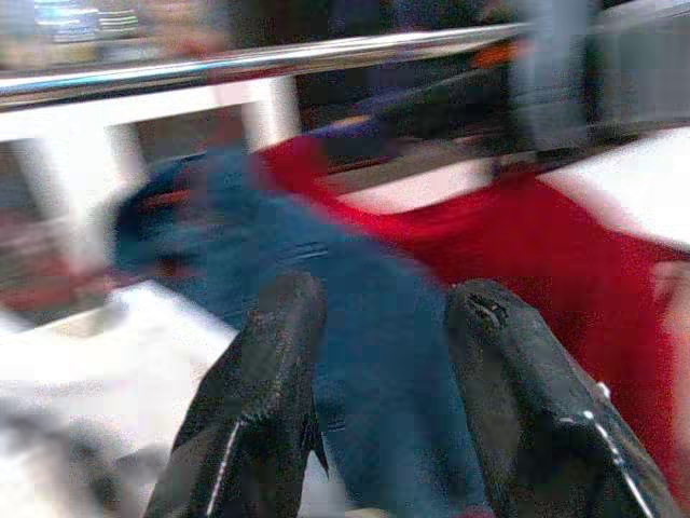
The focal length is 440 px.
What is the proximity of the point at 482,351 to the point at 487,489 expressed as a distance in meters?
0.02

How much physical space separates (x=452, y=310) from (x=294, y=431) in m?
0.04

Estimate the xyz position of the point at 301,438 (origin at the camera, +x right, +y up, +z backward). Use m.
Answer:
(-0.008, -0.030, -0.073)

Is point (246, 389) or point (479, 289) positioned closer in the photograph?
point (246, 389)

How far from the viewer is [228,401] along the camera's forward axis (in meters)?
0.06

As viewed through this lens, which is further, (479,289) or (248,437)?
(479,289)

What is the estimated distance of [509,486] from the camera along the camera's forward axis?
2.68 inches

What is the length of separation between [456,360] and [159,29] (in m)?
1.05

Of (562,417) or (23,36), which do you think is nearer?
(562,417)

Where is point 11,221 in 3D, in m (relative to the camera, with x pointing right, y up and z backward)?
(-0.606, 0.067, -0.780)

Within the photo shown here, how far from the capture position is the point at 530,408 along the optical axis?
0.06 metres

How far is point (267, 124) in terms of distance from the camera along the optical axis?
86.0 cm

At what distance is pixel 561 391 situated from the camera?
0.199ft

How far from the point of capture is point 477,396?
3.13 inches

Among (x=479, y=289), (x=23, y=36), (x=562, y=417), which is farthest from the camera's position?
(x=23, y=36)

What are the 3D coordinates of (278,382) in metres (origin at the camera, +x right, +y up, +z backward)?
(-0.010, -0.018, -0.063)

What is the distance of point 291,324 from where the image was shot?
74 millimetres

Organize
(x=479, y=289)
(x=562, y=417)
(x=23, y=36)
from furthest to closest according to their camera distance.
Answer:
(x=23, y=36)
(x=479, y=289)
(x=562, y=417)

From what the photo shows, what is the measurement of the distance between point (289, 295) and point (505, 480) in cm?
4.8

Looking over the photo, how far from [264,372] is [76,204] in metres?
0.87

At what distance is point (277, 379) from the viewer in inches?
2.50

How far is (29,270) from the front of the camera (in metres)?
0.83
